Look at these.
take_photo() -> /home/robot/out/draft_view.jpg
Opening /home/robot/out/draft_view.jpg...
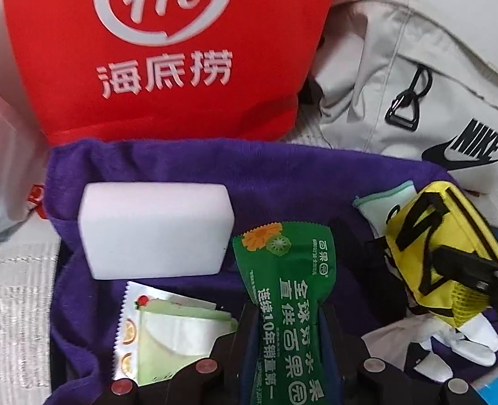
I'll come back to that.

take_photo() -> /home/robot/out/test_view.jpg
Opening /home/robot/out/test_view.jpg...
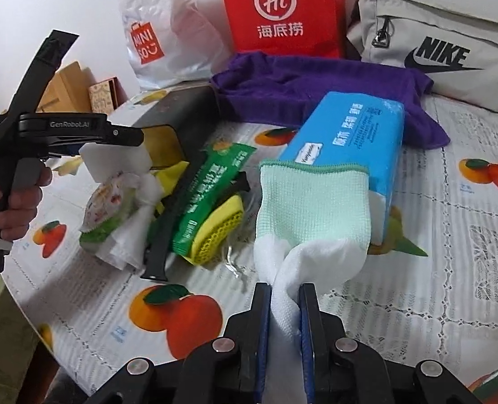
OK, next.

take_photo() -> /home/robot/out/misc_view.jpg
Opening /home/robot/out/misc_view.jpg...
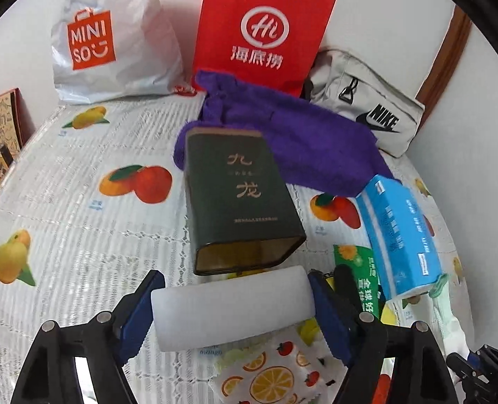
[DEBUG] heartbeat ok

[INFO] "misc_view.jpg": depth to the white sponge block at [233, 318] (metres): 0.083
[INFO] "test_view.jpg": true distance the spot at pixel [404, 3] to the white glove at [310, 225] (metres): 0.461
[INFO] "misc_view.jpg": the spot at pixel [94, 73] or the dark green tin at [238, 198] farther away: spot at pixel [94, 73]
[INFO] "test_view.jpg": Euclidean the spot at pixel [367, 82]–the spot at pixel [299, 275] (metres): 0.416
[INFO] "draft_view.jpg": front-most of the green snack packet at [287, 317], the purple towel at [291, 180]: green snack packet
